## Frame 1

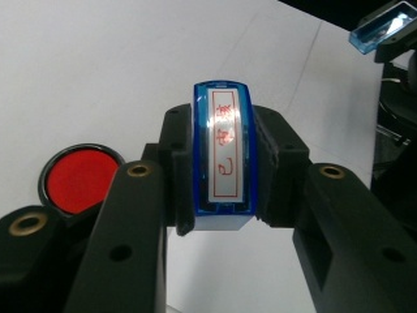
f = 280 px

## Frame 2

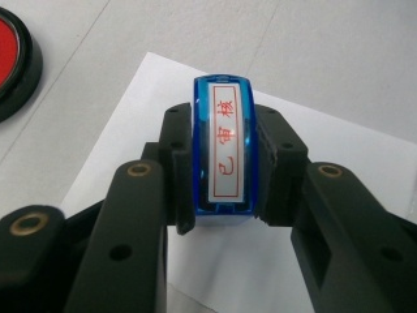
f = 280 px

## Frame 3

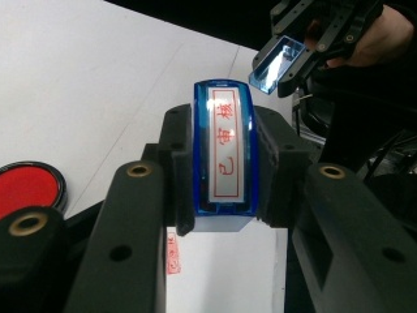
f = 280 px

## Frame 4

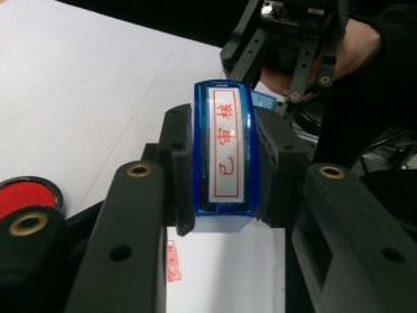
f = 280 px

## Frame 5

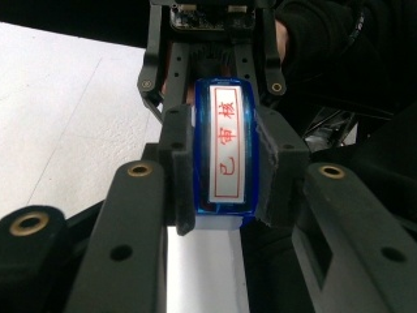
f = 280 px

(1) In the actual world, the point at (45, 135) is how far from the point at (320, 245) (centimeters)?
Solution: 32.0 centimetres
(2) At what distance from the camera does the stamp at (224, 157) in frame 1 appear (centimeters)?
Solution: 9.3 centimetres
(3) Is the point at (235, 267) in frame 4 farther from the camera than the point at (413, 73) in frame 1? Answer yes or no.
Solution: no
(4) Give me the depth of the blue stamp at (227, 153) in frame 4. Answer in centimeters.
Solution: 9.9 centimetres
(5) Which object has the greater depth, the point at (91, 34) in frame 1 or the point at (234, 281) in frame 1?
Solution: the point at (91, 34) in frame 1
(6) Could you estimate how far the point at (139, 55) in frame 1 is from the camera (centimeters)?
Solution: 31.9 centimetres
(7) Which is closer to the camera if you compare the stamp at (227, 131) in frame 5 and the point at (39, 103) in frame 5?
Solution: the stamp at (227, 131) in frame 5
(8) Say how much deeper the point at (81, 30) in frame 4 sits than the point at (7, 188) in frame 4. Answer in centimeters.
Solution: 21.8 centimetres
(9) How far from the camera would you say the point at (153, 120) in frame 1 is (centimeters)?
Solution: 27.7 centimetres
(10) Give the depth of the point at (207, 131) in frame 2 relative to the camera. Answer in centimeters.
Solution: 9.0 centimetres
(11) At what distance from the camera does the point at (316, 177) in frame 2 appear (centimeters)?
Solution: 7.3 centimetres
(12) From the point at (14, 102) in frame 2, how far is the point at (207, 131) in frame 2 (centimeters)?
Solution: 10.7 centimetres
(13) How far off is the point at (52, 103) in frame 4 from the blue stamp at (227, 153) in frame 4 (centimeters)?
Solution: 31.5 centimetres
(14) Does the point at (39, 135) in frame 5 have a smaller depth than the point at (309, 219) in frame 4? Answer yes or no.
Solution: no
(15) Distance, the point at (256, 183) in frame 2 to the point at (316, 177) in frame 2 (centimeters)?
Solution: 2.4 centimetres
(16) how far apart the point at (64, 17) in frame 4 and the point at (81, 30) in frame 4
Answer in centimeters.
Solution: 5.2 centimetres
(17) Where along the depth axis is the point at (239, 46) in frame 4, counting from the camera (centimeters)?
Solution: 20.2 centimetres
